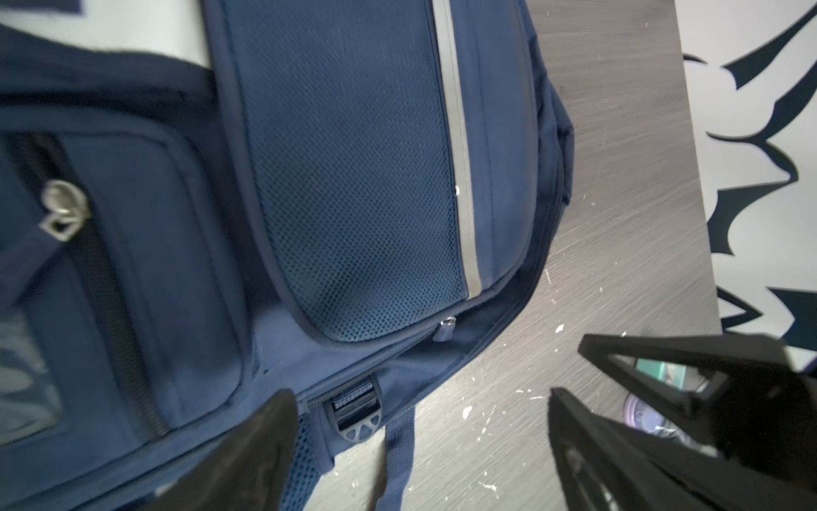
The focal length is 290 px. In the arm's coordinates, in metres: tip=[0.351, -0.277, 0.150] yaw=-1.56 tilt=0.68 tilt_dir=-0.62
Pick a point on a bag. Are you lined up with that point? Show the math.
Bag: pixel (302, 231)
Spot straight below the gripper: (360, 354)
Error right in the image ≈ -0.032 m
Error up in the image ≈ 0.059 m
Image right, in the arm's axes = (cos(yaw), sin(yaw)) = (cos(-1.56), sin(-1.56)) = (0.011, -1.000)
Image up, in the arm's axes = (-sin(yaw), cos(yaw)) = (1.000, 0.011)
Move = error right × image right + error up × image up = -0.032 × (0.011, -1.000) + 0.059 × (1.000, 0.011) = (0.059, 0.033) m
New position = tip + move = (0.351, -0.277) + (0.059, 0.033) = (0.410, -0.244) m
Length of the move = √(0.059² + 0.033²) = 0.068 m
Lined up (within 0.02 m)? 0.068 ≥ 0.02, so no
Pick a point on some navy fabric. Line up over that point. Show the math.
Navy fabric: pixel (350, 190)
Spot straight below the gripper: (360, 354)
Error right in the image ≈ -0.013 m
Error up in the image ≈ 0.077 m
Image right, in the arm's axes = (cos(yaw), sin(yaw)) = (cos(-1.56), sin(-1.56)) = (0.011, -1.000)
Image up, in the arm's axes = (-sin(yaw), cos(yaw)) = (1.000, 0.011)
Move = error right × image right + error up × image up = -0.013 × (0.011, -1.000) + 0.077 × (1.000, 0.011) = (0.077, 0.014) m
New position = tip + move = (0.351, -0.277) + (0.077, 0.014) = (0.428, -0.263) m
Length of the move = √(0.077² + 0.014²) = 0.078 m
Lined up before moving (within 0.02 m)? 0.078 ≥ 0.02, so no
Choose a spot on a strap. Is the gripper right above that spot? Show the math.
Strap: pixel (398, 439)
Spot straight below the gripper: (360, 354)
Error right in the image ≈ 0.049 m
Error up in the image ≈ -0.086 m
Image right, in the arm's axes = (cos(yaw), sin(yaw)) = (cos(-1.56), sin(-1.56)) = (0.011, -1.000)
Image up, in the arm's axes = (-sin(yaw), cos(yaw)) = (1.000, 0.011)
Move = error right × image right + error up × image up = 0.049 × (0.011, -1.000) + (-0.086) × (1.000, 0.011) = (-0.085, -0.050) m
New position = tip + move = (0.351, -0.277) + (-0.085, -0.050) = (0.266, -0.327) m
Length of the move = √((-0.085)² + (-0.050)²) = 0.099 m
Lined up (within 0.02 m)? 0.099 ≥ 0.02, so no
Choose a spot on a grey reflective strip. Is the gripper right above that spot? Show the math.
Grey reflective strip: pixel (444, 24)
Spot straight below the gripper: (360, 354)
Error right in the image ≈ 0.036 m
Error up in the image ≈ 0.166 m
Image right, in the arm's axes = (cos(yaw), sin(yaw)) = (cos(-1.56), sin(-1.56)) = (0.011, -1.000)
Image up, in the arm's axes = (-sin(yaw), cos(yaw)) = (1.000, 0.011)
Move = error right × image right + error up × image up = 0.036 × (0.011, -1.000) + 0.166 × (1.000, 0.011) = (0.166, -0.034) m
New position = tip + move = (0.351, -0.277) + (0.166, -0.034) = (0.517, -0.311) m
Length of the move = √(0.166² + (-0.034)²) = 0.169 m
Lined up (within 0.02 m)? 0.169 ≥ 0.02, so no
